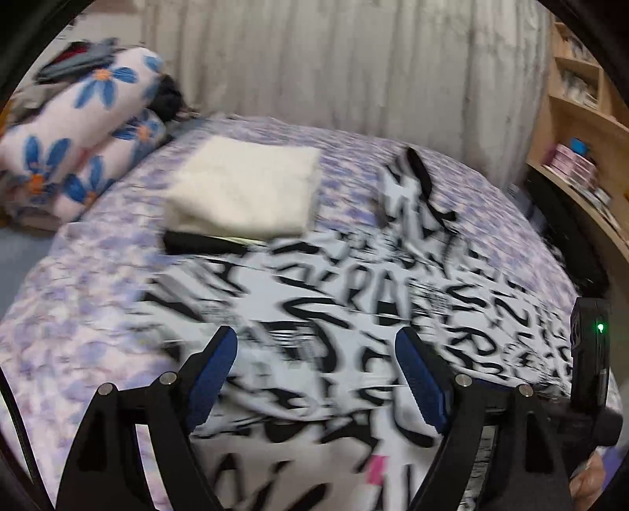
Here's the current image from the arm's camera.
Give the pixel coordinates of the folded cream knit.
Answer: (244, 189)
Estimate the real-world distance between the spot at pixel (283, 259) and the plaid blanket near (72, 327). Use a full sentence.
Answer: I can't spot any plaid blanket.
